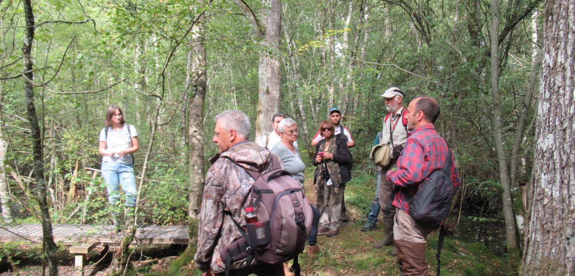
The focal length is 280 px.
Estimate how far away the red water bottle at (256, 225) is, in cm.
176.9
